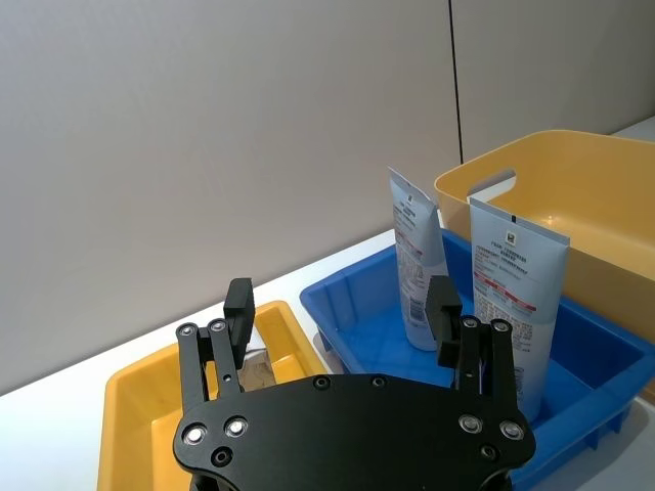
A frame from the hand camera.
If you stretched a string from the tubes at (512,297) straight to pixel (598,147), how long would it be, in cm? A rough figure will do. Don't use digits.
twenty-seven centimetres

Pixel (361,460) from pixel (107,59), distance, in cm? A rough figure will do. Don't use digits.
forty-two centimetres

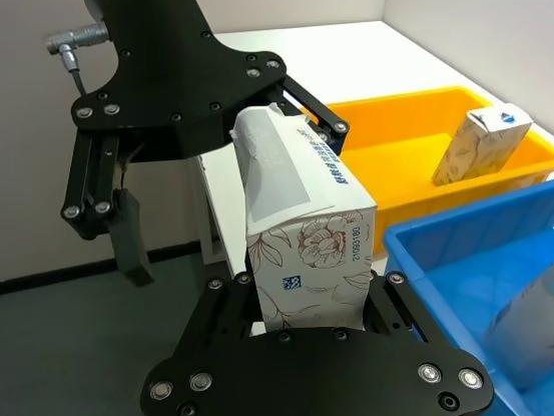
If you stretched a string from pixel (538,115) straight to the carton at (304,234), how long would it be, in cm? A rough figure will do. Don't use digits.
sixty-four centimetres

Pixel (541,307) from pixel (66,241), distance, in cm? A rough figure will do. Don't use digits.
one hundred twenty-one centimetres

